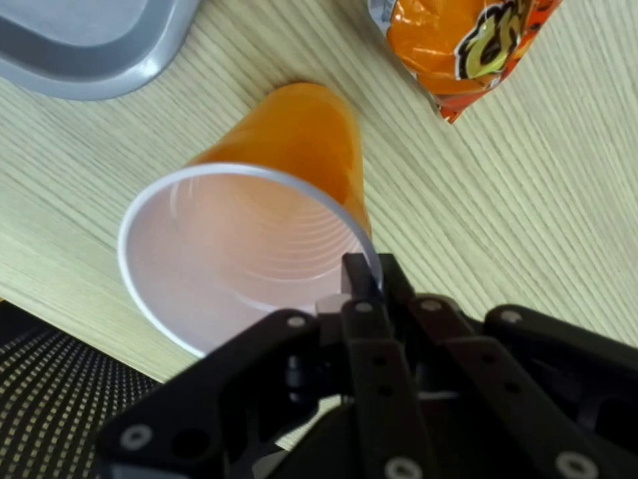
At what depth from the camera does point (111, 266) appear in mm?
313

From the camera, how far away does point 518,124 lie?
0.27m

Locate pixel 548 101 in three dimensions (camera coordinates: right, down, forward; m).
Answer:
(0.119, -0.072, 0.263)

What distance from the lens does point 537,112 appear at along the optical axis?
267 mm

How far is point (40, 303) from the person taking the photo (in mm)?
330

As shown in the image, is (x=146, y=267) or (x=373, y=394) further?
(x=146, y=267)

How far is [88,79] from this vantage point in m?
0.21

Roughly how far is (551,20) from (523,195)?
10.2cm

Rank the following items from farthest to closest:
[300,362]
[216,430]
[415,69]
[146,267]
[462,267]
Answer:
[462,267] > [415,69] > [146,267] > [300,362] > [216,430]

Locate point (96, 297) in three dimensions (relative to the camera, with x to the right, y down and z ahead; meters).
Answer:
(-0.157, 0.041, 0.331)

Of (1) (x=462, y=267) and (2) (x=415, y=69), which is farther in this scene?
(1) (x=462, y=267)

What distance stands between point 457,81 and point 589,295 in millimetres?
251

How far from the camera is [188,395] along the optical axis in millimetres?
93

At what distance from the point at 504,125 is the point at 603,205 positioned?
95 mm

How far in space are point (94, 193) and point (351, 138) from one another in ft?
0.53

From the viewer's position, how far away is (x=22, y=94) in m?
0.23

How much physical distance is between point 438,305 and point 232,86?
0.16m

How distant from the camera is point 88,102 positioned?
239 millimetres

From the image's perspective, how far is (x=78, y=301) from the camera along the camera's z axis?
33.2cm

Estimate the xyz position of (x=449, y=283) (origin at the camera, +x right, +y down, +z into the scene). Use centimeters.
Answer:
(9.1, 3.1, 34.8)

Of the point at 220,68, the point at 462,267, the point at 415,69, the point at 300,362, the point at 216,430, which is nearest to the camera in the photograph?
the point at 216,430

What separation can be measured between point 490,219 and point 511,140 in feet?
0.18

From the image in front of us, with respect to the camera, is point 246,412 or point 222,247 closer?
point 246,412
